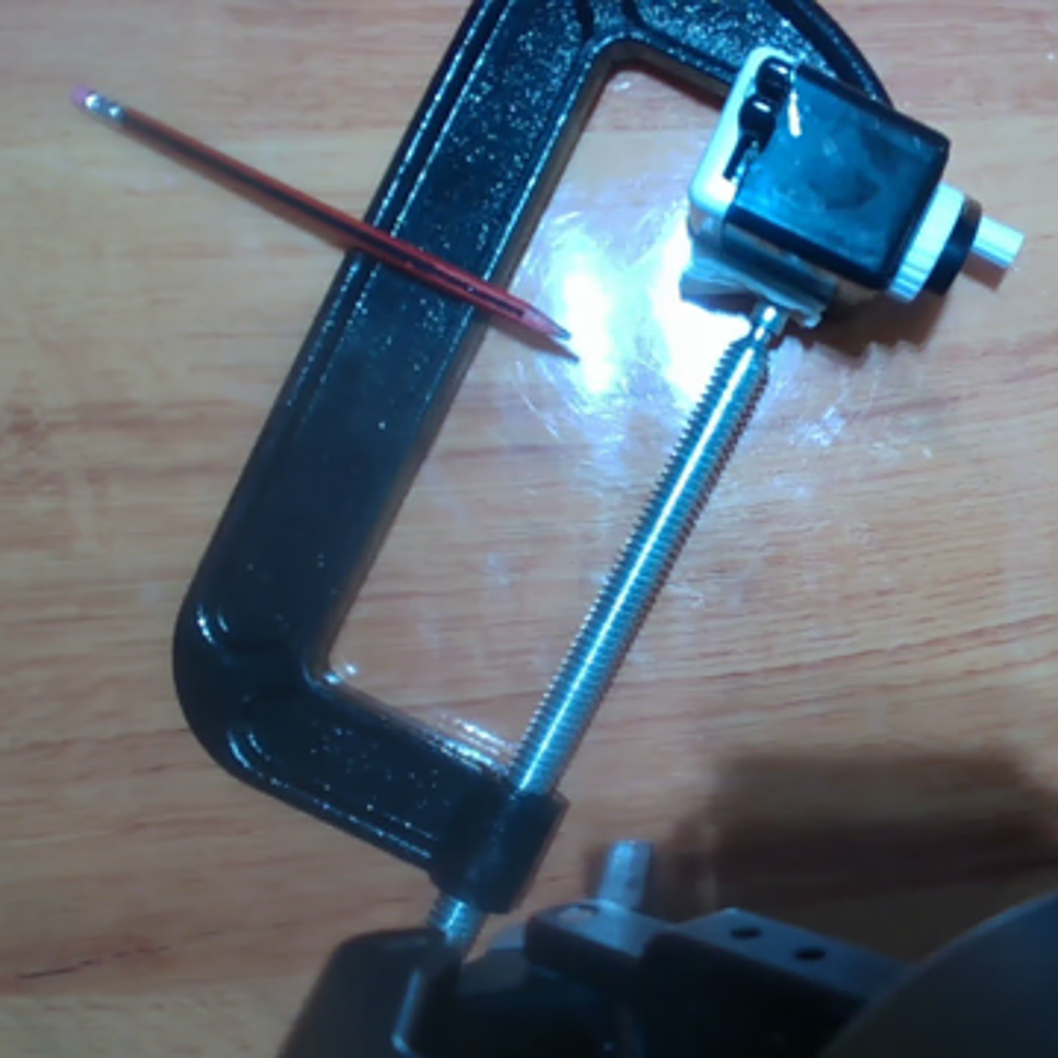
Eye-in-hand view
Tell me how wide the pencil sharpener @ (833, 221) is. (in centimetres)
Roughly 7.5 centimeters.
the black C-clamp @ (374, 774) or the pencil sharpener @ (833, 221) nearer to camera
The pencil sharpener.
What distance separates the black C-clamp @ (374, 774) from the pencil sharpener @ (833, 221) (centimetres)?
Roughly 21.9 centimeters.
